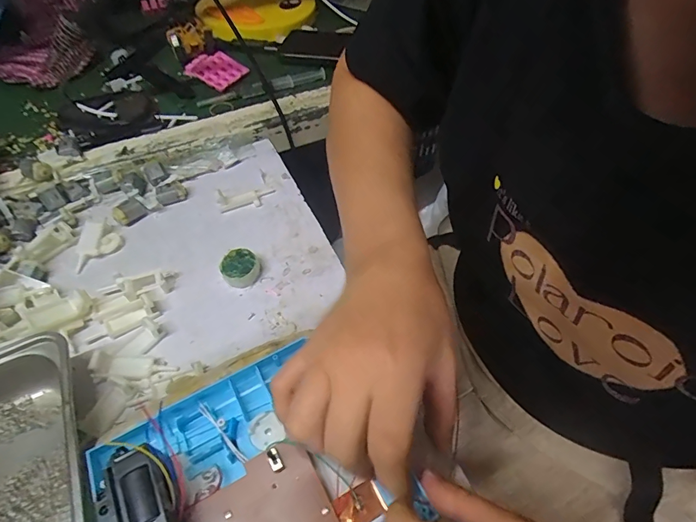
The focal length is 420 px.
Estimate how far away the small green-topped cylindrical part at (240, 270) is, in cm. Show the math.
Edges: (219, 268), (261, 268)
Physical size ≈ 3.8 cm
Size in the image = 261 − 219 = 42 px
Depth = focal length × physical size / size in the image = 420 × 3.8 / 42 = 38.0 cm
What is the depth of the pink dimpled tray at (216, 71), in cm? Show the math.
Edges: (183, 72), (249, 69)
Physical size ≈ 9.2 cm
Size in the image = √((249 − 183)² + (72 − 69)²) = 66 px
Depth = focal length × physical size / size in the image = 420 × 9.2 / 66 = 58.5 cm
